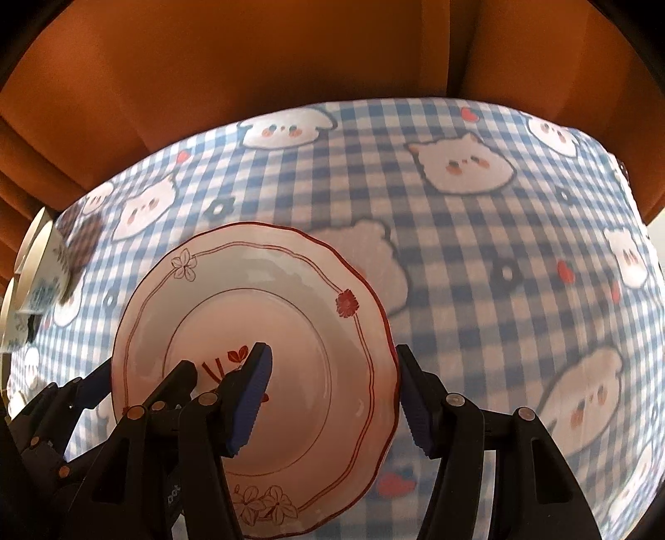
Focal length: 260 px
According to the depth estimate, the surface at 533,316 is 5 in from the camera.
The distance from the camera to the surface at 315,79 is 8 in.
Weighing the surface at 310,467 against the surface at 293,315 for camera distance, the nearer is the surface at 310,467.
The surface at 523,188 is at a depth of 7 in.
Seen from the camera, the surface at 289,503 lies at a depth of 3 in.
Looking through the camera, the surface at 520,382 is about 5 in away.
